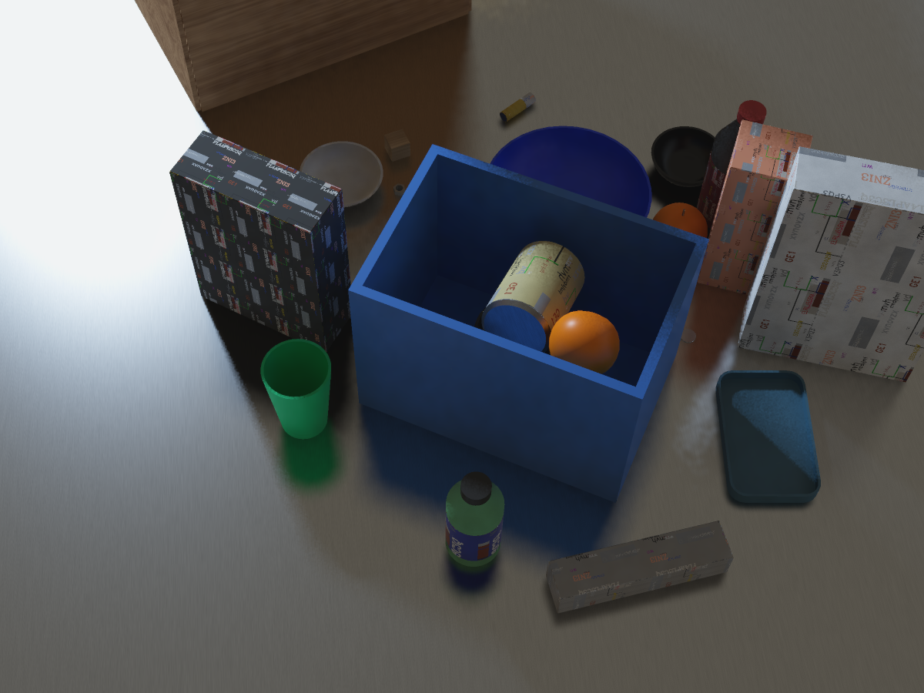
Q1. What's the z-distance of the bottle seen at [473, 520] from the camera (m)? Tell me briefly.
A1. The camera is 1.32 m from the bottle seen at [473, 520].

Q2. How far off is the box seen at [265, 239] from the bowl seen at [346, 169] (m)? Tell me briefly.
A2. Roughly 0.30 m in a straight line.

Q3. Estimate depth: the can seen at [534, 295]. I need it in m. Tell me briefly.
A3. About 1.34 m from the camera.

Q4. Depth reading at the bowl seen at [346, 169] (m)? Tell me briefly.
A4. It's 1.67 m away.

